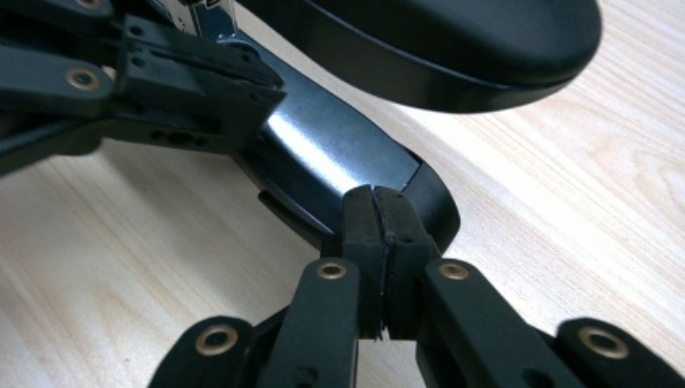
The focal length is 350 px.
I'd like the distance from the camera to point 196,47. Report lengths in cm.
8.4 cm
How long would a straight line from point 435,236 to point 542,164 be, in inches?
2.8 in
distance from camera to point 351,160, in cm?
12.4 cm
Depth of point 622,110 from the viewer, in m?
0.174 m
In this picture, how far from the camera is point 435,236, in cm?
12.0 cm
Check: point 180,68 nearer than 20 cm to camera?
yes
